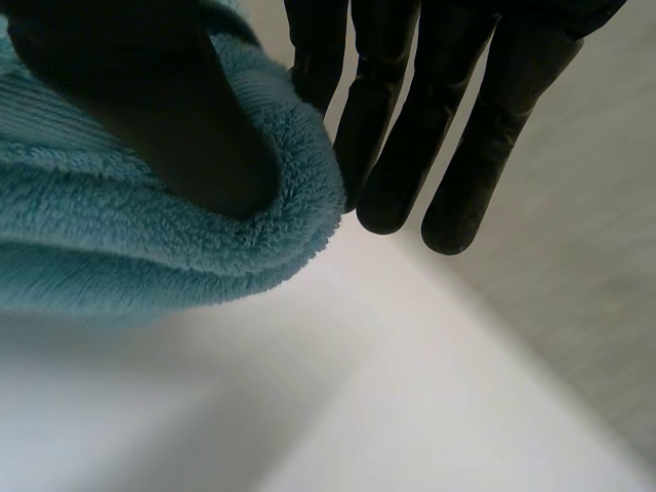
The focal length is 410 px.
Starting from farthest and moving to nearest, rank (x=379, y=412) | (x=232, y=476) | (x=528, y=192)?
(x=528, y=192) → (x=379, y=412) → (x=232, y=476)

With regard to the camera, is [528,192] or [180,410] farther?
[528,192]

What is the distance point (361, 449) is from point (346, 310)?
157mm

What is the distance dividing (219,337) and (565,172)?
473 millimetres

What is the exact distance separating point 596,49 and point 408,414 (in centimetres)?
48.4

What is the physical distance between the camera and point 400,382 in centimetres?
46.0

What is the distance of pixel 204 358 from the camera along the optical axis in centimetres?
37.1

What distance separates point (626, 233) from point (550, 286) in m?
0.113

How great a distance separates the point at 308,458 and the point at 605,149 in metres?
0.496

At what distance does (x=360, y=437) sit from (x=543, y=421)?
28.8cm

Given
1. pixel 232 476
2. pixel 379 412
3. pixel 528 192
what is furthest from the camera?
pixel 528 192

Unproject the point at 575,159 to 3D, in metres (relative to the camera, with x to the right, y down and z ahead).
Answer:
(0.322, -0.107, 0.514)

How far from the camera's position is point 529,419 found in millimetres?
517

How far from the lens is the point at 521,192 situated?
0.556 m

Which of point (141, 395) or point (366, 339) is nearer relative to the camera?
point (141, 395)

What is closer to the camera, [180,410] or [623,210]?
[180,410]

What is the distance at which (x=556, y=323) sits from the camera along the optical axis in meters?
0.564

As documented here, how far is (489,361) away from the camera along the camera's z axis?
557mm

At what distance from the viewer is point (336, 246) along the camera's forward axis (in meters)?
0.563

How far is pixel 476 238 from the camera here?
1.969ft

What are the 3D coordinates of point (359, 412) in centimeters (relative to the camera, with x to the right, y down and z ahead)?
(3.6, 17.4, 41.2)

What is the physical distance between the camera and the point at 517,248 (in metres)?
0.573

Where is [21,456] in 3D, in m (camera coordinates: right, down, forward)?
(-0.204, 0.144, 0.269)
